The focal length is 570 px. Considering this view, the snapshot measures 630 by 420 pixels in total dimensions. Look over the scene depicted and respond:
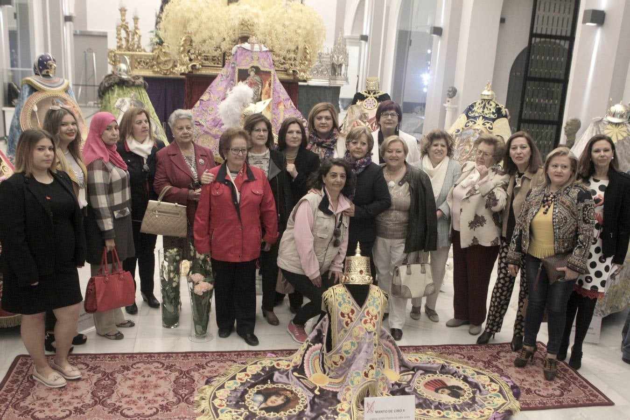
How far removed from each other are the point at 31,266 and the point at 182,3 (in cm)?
680

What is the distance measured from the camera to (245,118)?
5.34 m

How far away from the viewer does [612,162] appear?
12.3 feet

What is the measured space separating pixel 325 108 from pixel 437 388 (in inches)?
88.0

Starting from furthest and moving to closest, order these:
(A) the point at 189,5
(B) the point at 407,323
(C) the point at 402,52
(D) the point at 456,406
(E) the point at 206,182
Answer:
(C) the point at 402,52 → (A) the point at 189,5 → (B) the point at 407,323 → (E) the point at 206,182 → (D) the point at 456,406

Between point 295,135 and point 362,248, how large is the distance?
0.99m

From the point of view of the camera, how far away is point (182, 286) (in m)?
5.35

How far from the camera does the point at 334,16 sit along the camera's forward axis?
18.9m

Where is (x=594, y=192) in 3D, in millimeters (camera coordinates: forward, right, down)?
(3771, 1861, -116)

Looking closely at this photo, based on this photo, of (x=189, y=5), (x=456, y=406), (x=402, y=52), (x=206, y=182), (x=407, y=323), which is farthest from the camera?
(x=402, y=52)

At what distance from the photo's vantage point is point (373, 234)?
4191 millimetres

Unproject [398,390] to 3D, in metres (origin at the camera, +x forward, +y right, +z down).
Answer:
(3.44, 0.51, 1.10)

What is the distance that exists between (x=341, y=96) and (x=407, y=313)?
14661 millimetres

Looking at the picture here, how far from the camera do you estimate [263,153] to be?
168 inches

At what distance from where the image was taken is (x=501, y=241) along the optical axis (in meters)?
4.27

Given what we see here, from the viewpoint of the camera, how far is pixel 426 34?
570 inches

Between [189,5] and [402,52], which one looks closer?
[189,5]

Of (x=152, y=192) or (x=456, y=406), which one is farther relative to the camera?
(x=152, y=192)

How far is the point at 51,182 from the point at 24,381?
4.15 ft

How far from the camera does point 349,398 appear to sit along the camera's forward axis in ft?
10.6

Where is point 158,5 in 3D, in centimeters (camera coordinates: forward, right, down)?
(1833, -506, -662)

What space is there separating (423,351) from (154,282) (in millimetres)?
2476

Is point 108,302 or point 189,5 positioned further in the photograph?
point 189,5
